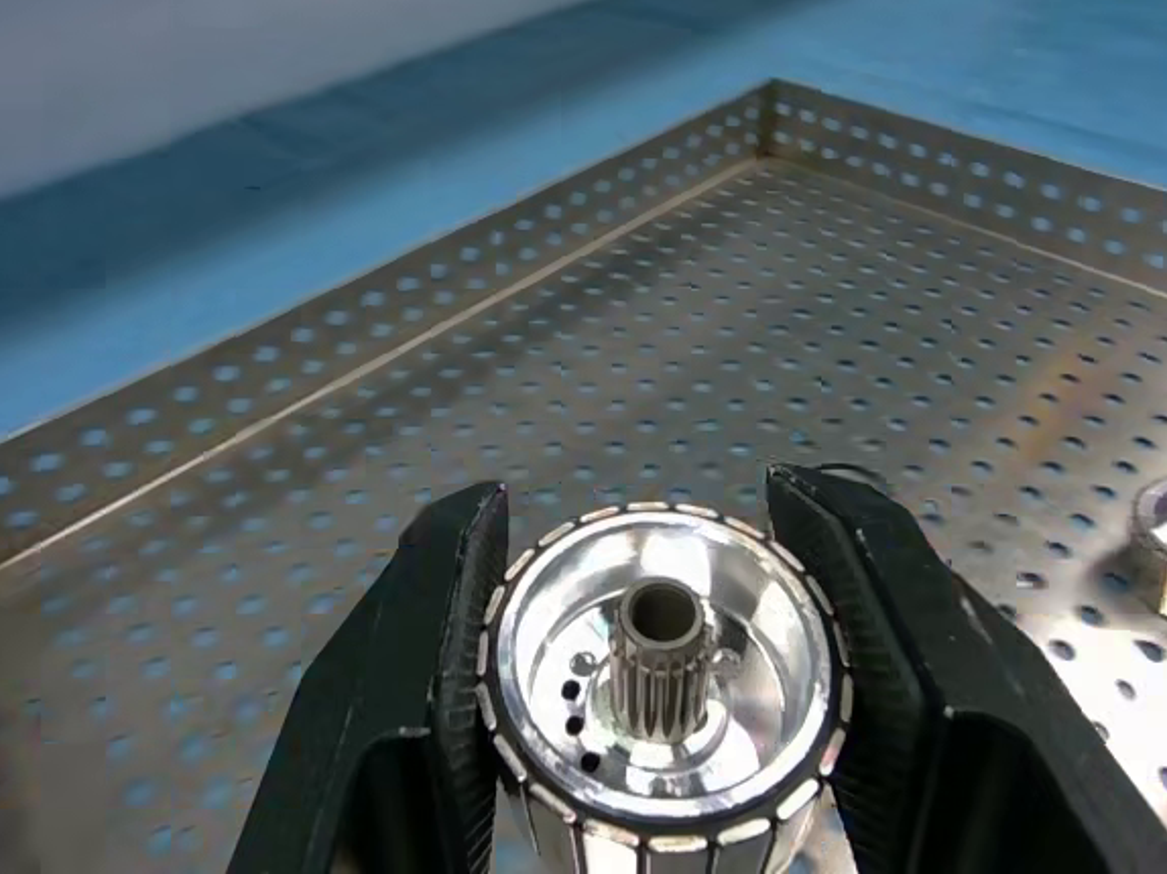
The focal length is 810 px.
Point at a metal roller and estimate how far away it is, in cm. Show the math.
Pixel: (659, 681)
Endpoints: (478, 688), (850, 688)
Size in the image = 850 − 478 = 372 px
Actual size ≈ 3.5 cm
Distance = focal length × actual size / size in the image = 810 × 3.5 / 372 = 7.6 cm
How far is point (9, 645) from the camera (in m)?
0.223
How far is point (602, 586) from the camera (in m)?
0.090
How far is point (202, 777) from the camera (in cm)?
19.2
